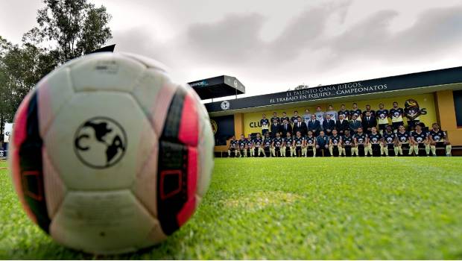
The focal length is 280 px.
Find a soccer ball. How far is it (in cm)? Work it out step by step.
Position in the image: (110, 153)
Opposite edges: (13, 181), (210, 126)
Apparent size = sqrt((210 - 13)^2 + (181 - 126)^2) = 205 px
Physical size: about 22.0 cm
Distance from the camera = focal length * physical size / apparent size = 280 * 22.0 / 205 = 30.0 cm
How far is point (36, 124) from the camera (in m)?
0.30
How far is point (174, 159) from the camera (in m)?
0.31
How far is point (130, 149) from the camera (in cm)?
29.9
